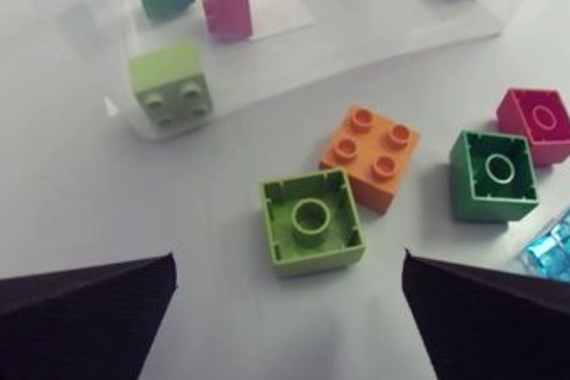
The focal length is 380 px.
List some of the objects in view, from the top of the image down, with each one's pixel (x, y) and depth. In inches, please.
- lime green toy block: [169, 85]; 5.7 in
- orange toy block: [375, 151]; 5.7 in
- lime green toy block: [491, 174]; 5.7 in
- lime green toy block: [312, 218]; 5.4 in

